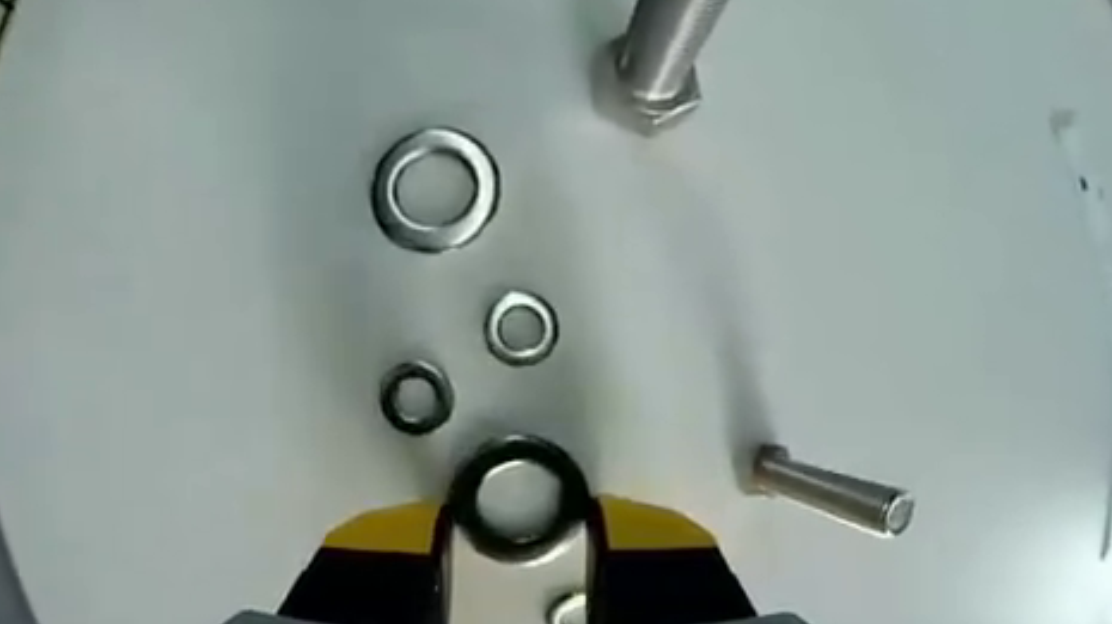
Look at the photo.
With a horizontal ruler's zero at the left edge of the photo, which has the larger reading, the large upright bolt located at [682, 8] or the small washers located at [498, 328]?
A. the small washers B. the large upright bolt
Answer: B
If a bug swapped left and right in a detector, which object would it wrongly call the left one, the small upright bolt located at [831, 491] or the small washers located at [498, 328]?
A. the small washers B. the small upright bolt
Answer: B
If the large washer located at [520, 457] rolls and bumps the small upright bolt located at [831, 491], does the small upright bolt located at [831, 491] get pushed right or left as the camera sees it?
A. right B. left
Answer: A
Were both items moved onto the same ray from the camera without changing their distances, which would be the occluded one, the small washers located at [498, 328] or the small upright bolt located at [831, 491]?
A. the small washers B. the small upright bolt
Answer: A
